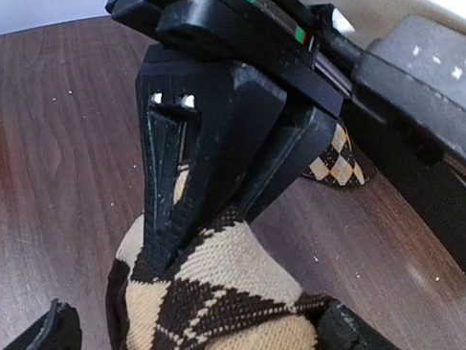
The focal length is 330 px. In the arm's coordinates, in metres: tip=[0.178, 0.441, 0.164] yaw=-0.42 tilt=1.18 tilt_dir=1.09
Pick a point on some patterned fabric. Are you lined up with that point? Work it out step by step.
Patterned fabric: at (227, 303)
Spot straight below the gripper: (197, 321)
Offset right in the picture ≈ 0.005 m
Offset up in the picture ≈ 0.000 m
Picture right, in the arm's axes = (cos(yaw), sin(yaw)) = (cos(-0.42), sin(-0.42)) = (0.913, -0.408)
Picture up, in the arm's axes = (-sin(yaw), cos(yaw)) = (0.408, 0.913)
Move = offset right · picture right + offset up · picture up = 0.005 · (0.913, -0.408) + 0.000 · (0.408, 0.913) = (0.005, -0.002) m
Goal = tip + move = (0.178, 0.441) + (0.005, -0.002) = (0.183, 0.439) m
Distance to move = √(0.005² + (-0.002)²) = 0.005 m
Lined up (within 0.02 m)? 0.005 < 0.02, so yes
